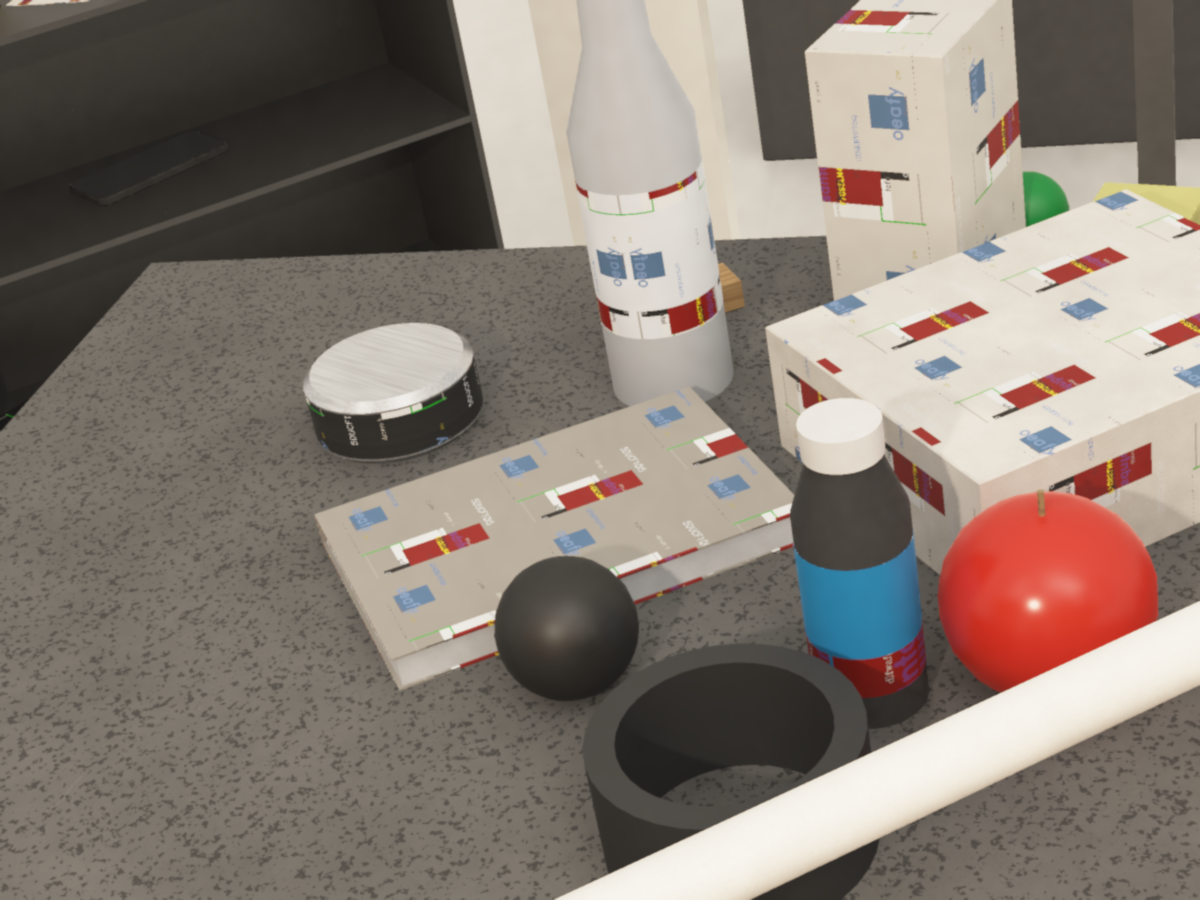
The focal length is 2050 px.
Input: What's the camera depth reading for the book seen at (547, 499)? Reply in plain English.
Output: From the viewpoint of this photo, the book seen at (547, 499) is 90.8 centimeters away.
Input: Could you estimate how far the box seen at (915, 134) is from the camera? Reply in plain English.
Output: The range from the camera to the box seen at (915, 134) is 93.1 centimeters.
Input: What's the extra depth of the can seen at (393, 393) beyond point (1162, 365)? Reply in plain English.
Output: The difference in camera distance, the can seen at (393, 393) minus point (1162, 365), is 14.7 centimeters.
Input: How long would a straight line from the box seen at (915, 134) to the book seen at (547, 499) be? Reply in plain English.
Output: The vector from the box seen at (915, 134) to the book seen at (547, 499) has a length of 23.6 centimeters.
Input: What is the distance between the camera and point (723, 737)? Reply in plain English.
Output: The distance between the lens and point (723, 737) is 75.2 centimeters.
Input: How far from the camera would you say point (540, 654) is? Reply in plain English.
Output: The z-distance from the camera to point (540, 654) is 77.6 centimeters.
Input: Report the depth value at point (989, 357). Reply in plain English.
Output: Point (989, 357) appears at a camera distance of 85.6 centimeters.
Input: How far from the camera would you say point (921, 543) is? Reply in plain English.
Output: The camera is separated from point (921, 543) by 84.3 centimeters.
